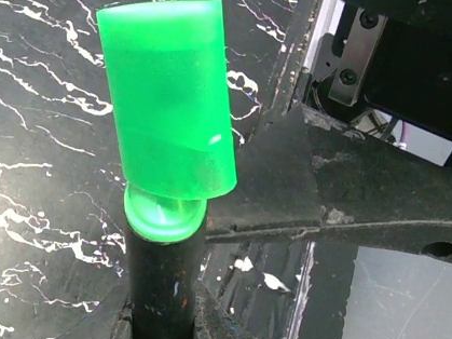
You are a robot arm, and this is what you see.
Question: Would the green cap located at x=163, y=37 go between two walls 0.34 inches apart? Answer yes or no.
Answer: no

